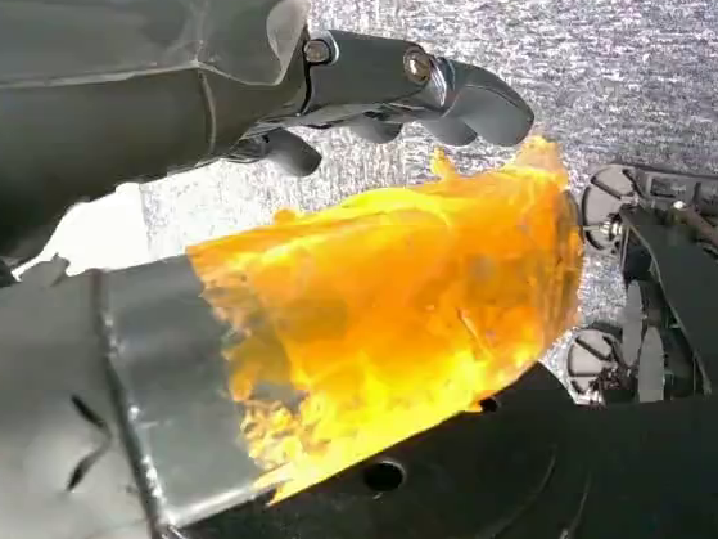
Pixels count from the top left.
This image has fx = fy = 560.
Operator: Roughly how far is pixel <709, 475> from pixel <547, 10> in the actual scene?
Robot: About 51.0 cm
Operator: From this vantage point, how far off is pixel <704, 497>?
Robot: About 14.6 cm
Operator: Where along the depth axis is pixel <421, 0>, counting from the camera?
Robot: About 63.3 cm
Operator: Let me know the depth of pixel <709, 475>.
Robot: About 15.3 cm
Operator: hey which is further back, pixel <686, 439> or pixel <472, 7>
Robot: Pixel <472, 7>
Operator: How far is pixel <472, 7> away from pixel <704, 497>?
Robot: About 56.8 cm
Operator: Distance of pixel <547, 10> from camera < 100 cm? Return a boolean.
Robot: True
